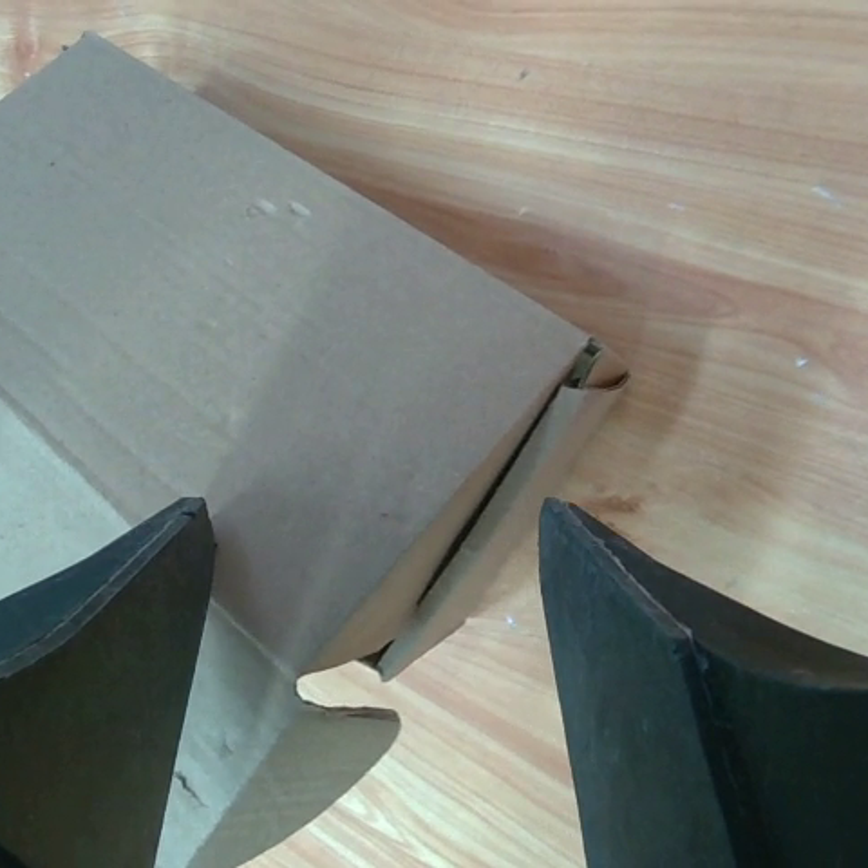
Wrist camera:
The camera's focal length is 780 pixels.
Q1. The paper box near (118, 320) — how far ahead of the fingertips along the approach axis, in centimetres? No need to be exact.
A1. 5 centimetres.

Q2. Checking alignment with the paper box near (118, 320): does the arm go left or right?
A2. Left.

